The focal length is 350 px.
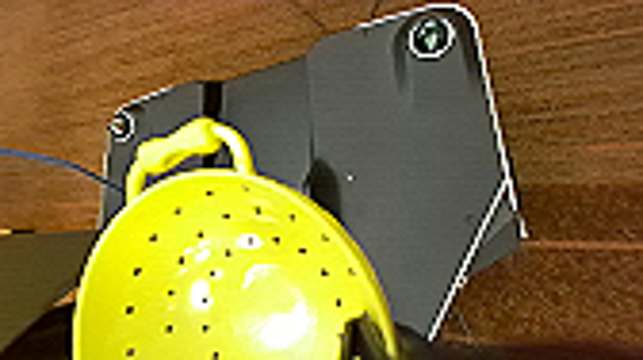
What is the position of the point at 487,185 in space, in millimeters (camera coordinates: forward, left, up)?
(380, -184, -7)

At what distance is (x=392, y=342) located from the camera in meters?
0.10

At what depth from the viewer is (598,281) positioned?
582 mm

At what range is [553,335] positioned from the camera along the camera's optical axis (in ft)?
1.98

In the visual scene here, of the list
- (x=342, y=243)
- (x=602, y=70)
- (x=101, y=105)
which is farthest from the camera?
(x=101, y=105)

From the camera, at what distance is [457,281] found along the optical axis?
36.8cm

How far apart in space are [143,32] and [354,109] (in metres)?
0.73

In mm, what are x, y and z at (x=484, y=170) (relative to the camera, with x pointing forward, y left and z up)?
(385, -182, 10)

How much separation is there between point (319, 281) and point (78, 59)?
1.11 m

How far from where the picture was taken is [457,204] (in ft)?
1.28

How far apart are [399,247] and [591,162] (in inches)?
17.23

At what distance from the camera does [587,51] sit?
53.7 cm

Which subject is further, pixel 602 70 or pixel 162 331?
pixel 602 70

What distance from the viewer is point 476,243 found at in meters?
0.37

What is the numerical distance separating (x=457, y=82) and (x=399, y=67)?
74 mm

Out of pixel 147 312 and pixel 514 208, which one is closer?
pixel 147 312

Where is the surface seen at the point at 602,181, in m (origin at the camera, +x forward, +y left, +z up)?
(0.594, -0.485, -0.004)

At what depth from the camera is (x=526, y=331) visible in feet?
2.01

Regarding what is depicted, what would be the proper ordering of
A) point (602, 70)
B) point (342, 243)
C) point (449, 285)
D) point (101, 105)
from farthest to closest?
point (101, 105) > point (602, 70) > point (449, 285) > point (342, 243)

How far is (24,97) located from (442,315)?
4.112ft

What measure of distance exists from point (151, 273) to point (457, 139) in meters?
0.36

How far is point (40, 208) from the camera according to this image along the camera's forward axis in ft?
3.15
